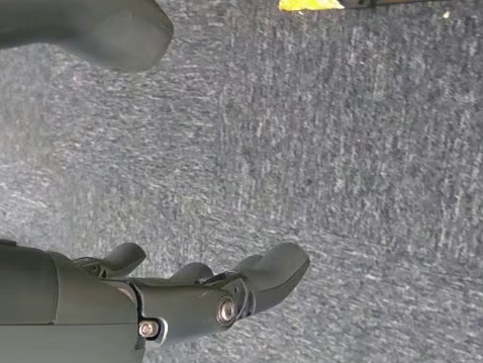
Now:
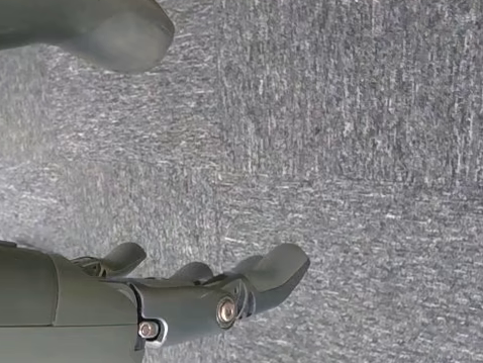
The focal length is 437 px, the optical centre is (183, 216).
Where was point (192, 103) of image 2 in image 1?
[190, 134]
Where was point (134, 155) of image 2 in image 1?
[128, 174]
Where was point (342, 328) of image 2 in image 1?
out of view
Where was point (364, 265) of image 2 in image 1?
[339, 320]
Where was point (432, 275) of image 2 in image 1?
[404, 341]
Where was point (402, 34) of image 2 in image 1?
[402, 103]
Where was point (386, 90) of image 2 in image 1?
[380, 154]
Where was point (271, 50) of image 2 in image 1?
[273, 95]
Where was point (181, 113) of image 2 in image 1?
[178, 142]
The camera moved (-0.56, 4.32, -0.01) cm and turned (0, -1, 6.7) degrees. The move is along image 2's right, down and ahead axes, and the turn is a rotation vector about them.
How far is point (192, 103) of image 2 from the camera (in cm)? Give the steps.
Same point in image 1: (190, 134)
Lens distortion: small
With the camera's turn undone = (190, 134) rotated by (0, 1, -6.7) degrees = (188, 133)
Disparity in y = 133 - 103 = 30 px
Pixels from centre = 133 - 216 = -83 px
Depth = (focal length · move down - pixels from centre · move ahead) / disparity = (437 · 4.32 - (-83) · (-0.01)) / 30 = (1887.84 - 0.83) / 30 = 1887.01 / 30 = 62.9 cm
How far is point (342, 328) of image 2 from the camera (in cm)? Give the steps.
Same point in image 1: out of view, so can't triangulate
Depth by eye ≈ 56.0 cm
